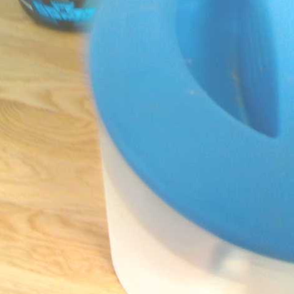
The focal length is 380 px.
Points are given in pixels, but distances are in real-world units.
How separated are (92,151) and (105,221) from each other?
0.069 m

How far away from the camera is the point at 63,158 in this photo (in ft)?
1.160

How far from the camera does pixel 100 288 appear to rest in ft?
1.005

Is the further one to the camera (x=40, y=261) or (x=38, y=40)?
(x=38, y=40)

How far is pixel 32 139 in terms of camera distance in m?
0.360

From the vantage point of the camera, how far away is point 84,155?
0.357 meters

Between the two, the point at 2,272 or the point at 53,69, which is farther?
the point at 53,69

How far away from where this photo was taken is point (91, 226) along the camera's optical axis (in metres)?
0.328

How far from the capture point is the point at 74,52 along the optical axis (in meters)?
0.411

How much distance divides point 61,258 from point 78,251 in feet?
0.048

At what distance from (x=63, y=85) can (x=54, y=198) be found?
12.2 centimetres

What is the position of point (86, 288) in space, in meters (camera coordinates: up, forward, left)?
(-0.113, 0.305, 0.049)

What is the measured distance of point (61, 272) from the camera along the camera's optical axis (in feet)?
1.013

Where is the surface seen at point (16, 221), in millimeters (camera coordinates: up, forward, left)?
(-63, 324, 111)

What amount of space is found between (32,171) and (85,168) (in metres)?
0.048

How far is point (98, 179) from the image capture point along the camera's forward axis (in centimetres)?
34.7

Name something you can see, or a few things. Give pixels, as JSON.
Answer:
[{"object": "blue lid", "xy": [189, 154]}]
